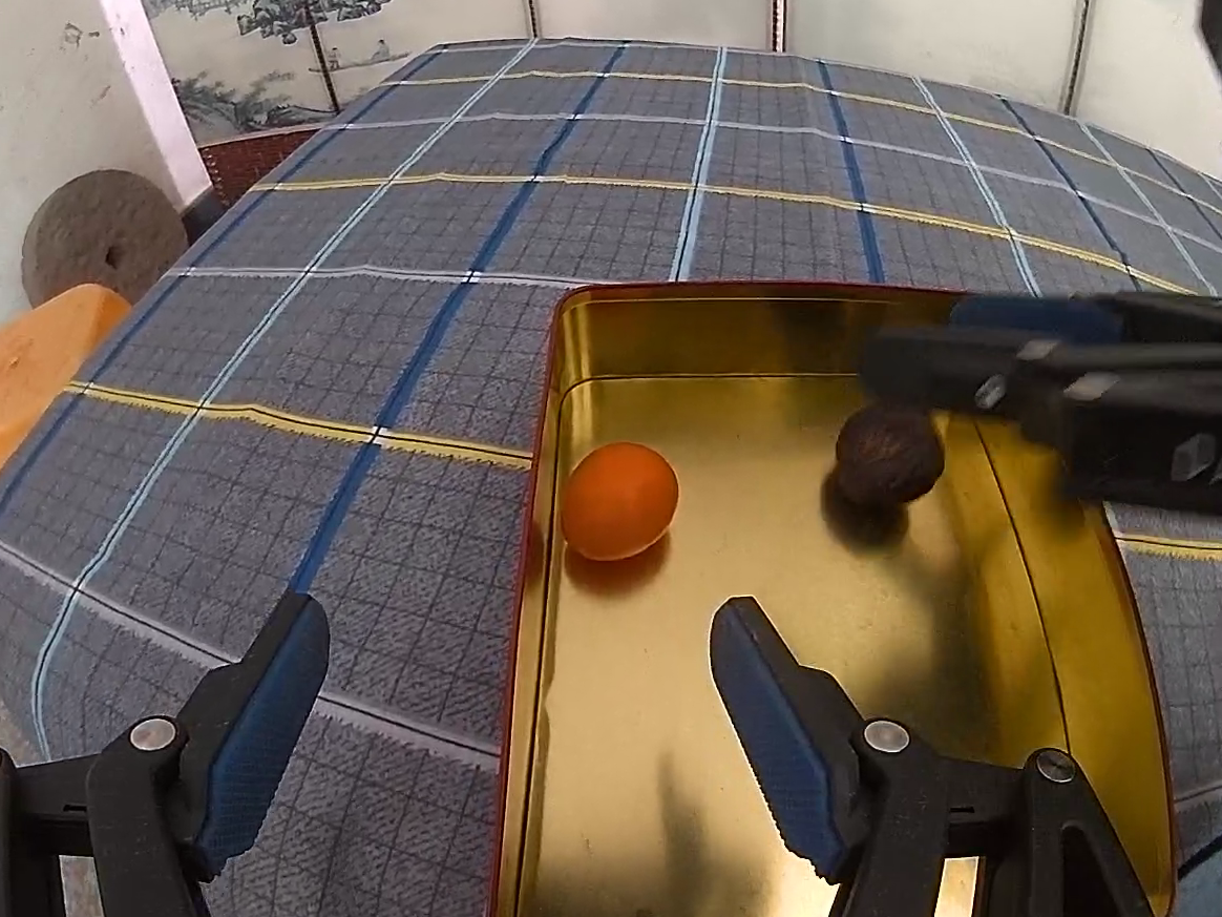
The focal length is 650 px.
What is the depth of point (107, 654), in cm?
20.3
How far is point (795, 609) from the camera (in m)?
0.18
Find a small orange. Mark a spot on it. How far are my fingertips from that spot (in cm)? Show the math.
Where the fingertips would meet: pixel (515, 599), depth ≈ 13.1 cm
Small orange: pixel (620, 491), depth ≈ 18.9 cm
Ahead = object depth − fingertip depth = 18.9 − 13.1 = 5.8 cm
Right of the fingertips ≈ 3.1 cm
Down from the fingertips ≈ -1.7 cm
Distance = √(ahead² + right² + down²) = √(5.8² + 3.1² + (-1.7)²) = 6.8 cm
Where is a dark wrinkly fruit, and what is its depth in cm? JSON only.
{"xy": [889, 453], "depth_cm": 18.9}
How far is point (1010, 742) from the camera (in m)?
0.14
